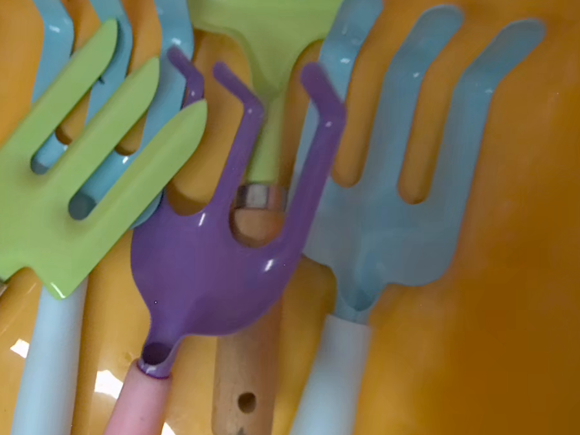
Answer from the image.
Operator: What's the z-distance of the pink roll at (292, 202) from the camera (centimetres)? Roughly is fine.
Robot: I can't see the pink roll here.
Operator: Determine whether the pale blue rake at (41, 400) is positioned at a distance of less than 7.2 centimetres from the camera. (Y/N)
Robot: N.
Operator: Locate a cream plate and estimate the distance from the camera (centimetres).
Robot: I can't find the cream plate in this picture.
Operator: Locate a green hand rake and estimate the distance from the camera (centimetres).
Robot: (65, 199), 16 centimetres
